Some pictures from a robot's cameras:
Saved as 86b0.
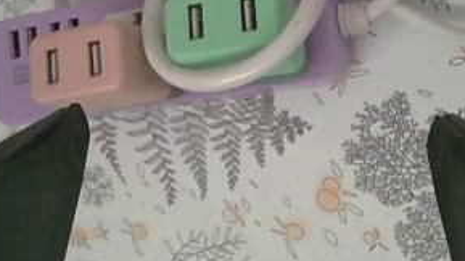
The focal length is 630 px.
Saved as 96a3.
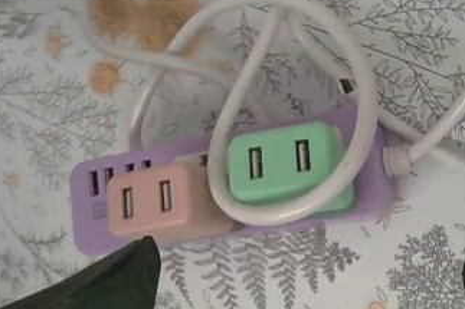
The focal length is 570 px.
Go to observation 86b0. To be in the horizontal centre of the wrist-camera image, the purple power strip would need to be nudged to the right.
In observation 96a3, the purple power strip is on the left.
